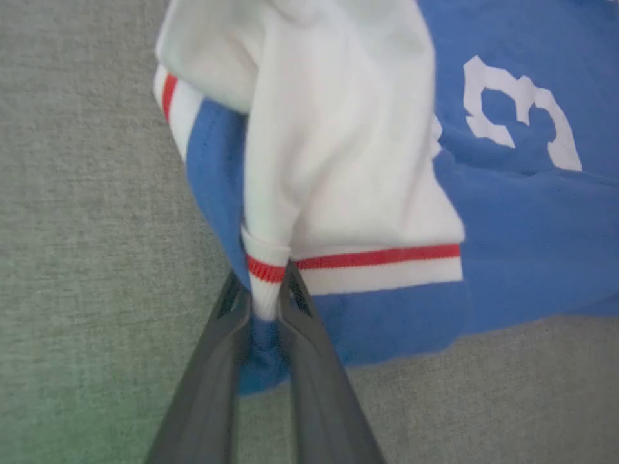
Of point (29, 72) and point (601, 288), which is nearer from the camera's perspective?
point (29, 72)

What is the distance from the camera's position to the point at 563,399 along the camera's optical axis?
15.7cm

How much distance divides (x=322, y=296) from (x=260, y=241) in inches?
1.19

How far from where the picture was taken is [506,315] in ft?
0.445

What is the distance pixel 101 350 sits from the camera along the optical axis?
0.082 m

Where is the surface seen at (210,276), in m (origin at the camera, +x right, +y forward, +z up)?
(-0.030, 0.096, -0.014)

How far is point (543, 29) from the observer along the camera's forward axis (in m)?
0.205

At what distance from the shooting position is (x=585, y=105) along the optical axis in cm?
20.2

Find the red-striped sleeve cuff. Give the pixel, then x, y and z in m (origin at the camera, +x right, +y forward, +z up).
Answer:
(266, 269), at (-0.011, 0.082, -0.010)

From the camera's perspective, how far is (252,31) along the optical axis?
3.12 inches

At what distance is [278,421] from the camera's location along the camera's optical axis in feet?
0.327

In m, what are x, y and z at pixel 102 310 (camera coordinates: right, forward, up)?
(-0.057, 0.083, -0.022)

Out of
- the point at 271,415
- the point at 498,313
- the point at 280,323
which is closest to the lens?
the point at 280,323

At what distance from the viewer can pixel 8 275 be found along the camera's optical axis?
7.5 cm

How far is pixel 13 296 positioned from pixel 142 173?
0.048m

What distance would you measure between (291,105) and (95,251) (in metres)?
0.068

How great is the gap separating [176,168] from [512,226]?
5.46 inches

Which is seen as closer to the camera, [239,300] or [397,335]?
[239,300]
